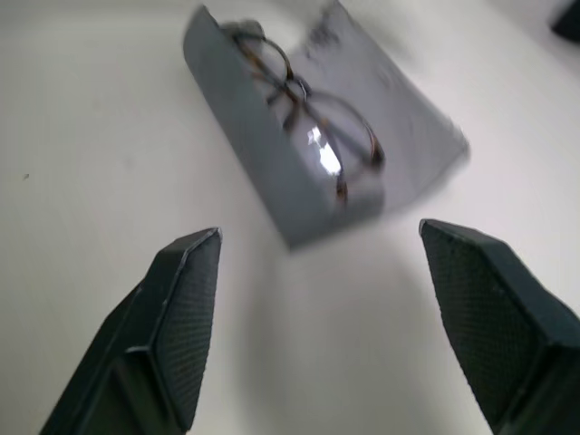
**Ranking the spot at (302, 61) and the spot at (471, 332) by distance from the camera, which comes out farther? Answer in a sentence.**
The spot at (302, 61) is the farther one.

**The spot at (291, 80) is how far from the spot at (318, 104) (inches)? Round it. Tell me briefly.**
About 1 inch apart.

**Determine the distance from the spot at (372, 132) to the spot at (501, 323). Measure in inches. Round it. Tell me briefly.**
Approximately 7 inches.

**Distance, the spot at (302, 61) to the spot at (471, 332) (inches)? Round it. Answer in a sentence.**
I get 9 inches.

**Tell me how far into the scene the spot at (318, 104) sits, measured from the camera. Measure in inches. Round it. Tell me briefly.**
Somewhere near 9 inches.

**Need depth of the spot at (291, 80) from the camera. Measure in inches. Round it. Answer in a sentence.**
The depth is 10 inches.

